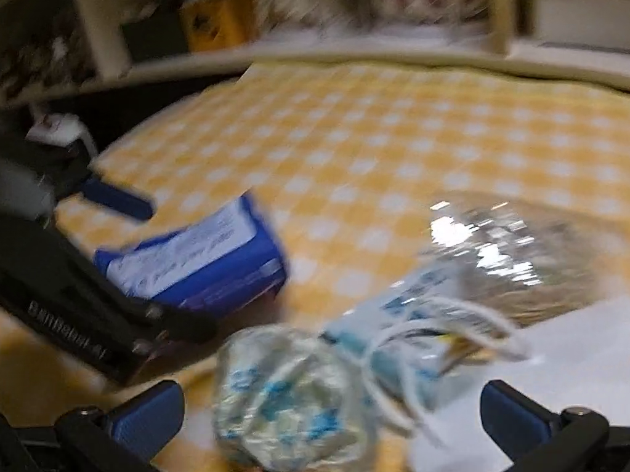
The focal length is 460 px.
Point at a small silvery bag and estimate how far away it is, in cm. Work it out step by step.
Location: (293, 413)
Endpoints: (214, 415), (375, 415)
Size in the image = 375 - 214 = 161 px
Actual size ≈ 7.0 cm
Distance from the camera = focal length * actual size / size in the image = 460 * 7.0 / 161 = 20.0 cm
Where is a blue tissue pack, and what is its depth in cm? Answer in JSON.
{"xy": [225, 261], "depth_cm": 23.2}
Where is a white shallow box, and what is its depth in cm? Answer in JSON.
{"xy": [566, 16], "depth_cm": 44.7}
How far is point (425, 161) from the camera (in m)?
0.36
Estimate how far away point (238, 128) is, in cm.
44.5
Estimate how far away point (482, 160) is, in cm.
34.9
